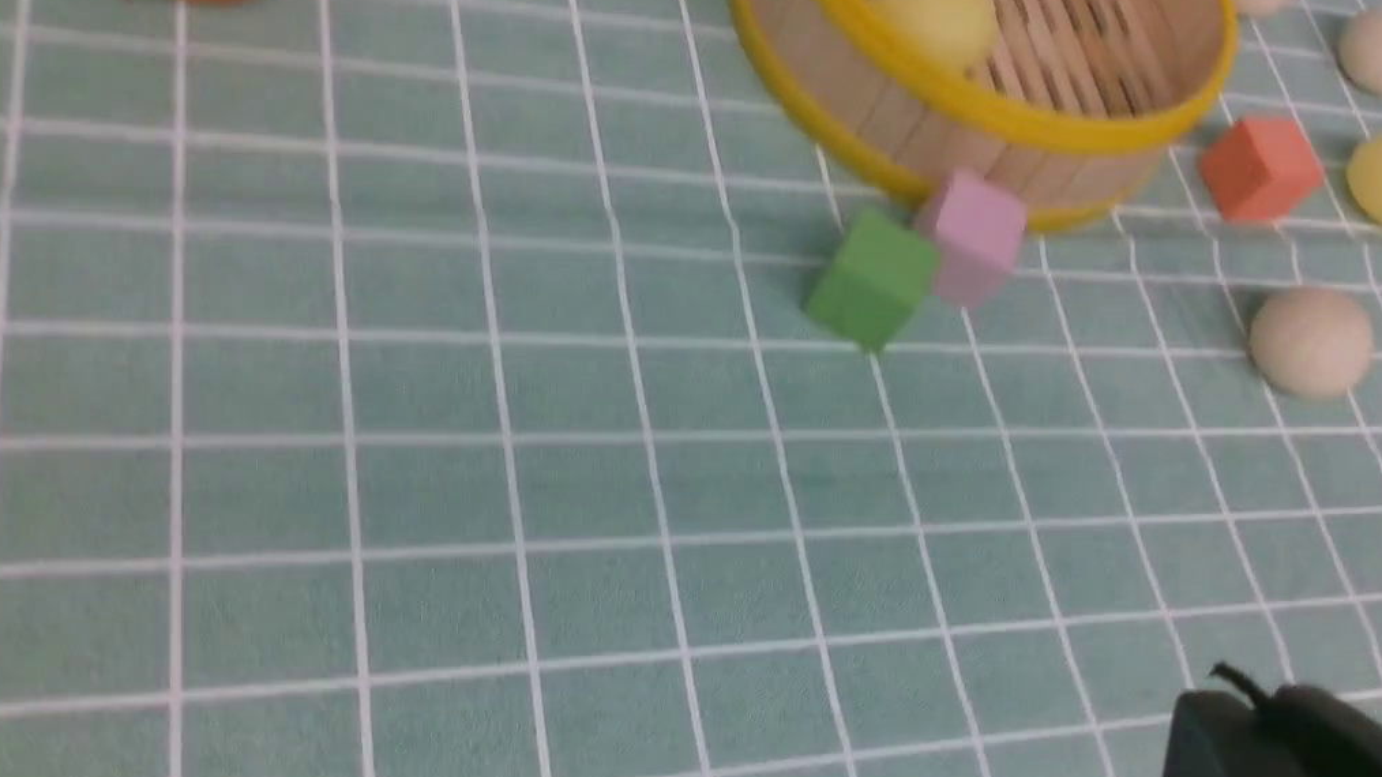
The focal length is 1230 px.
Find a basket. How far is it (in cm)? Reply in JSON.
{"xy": [1096, 86], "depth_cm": 54.3}
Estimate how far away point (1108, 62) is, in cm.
55.2
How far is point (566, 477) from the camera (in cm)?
39.7
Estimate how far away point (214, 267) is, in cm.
38.7
